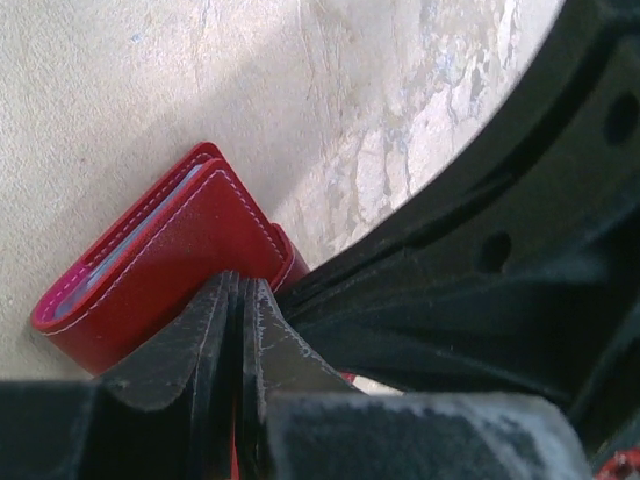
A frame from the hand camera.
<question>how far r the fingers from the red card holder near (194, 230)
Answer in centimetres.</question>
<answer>2.1 centimetres.</answer>
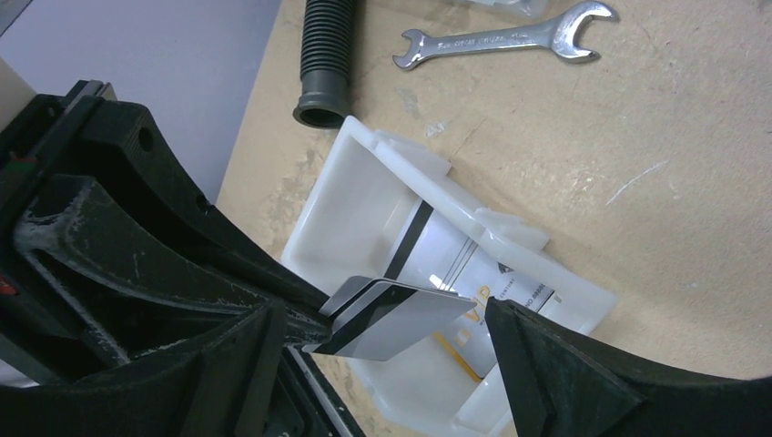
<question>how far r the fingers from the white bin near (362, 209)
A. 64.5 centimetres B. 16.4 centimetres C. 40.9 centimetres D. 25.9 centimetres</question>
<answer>B.</answer>
